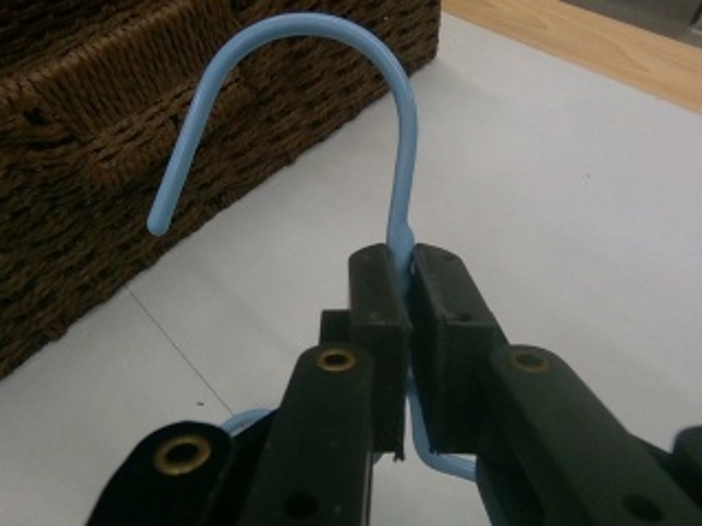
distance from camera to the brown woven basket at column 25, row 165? ~173 millimetres
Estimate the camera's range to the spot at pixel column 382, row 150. ~282 millimetres
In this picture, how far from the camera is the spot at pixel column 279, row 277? ~239 millimetres
